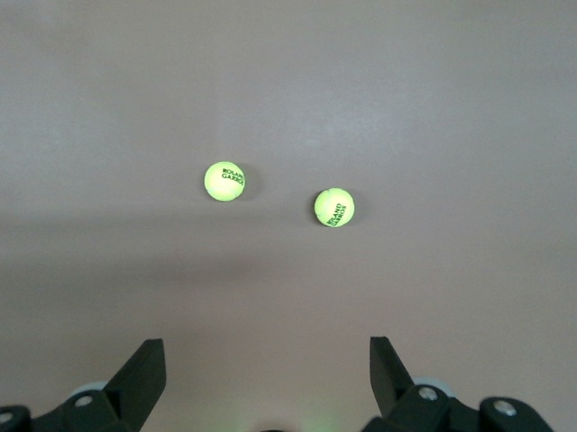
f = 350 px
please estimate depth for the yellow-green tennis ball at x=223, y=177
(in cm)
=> 57.5
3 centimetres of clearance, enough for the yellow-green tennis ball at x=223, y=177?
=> no
